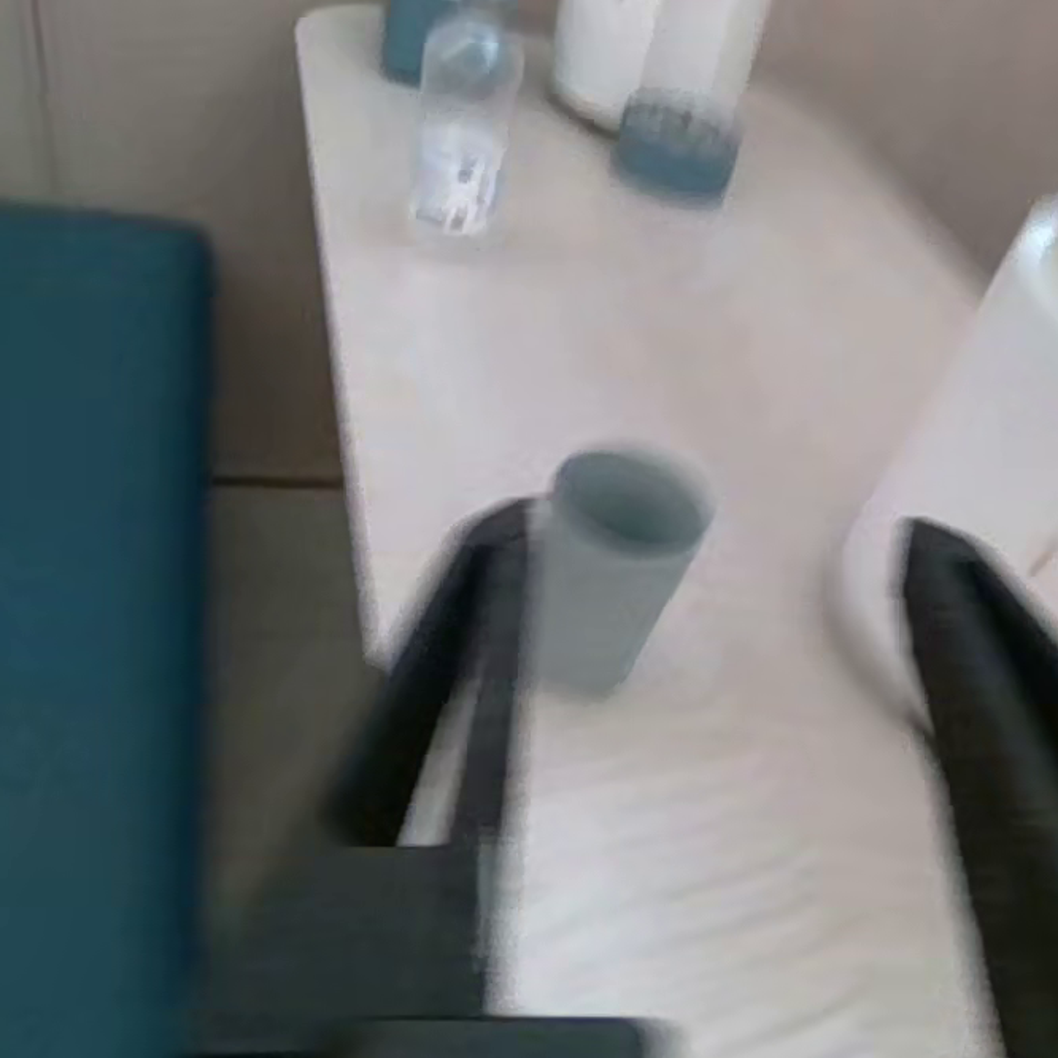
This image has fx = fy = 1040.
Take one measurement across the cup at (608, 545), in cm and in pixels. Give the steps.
True size ~ 12.5 cm
Edges: (536, 674), (658, 457)
Size in pixels = sqrt((658 - 536)**2 + (674 - 457)**2) = 249 px
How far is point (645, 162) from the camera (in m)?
0.98
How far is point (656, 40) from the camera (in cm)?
100.5
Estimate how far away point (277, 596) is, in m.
1.45
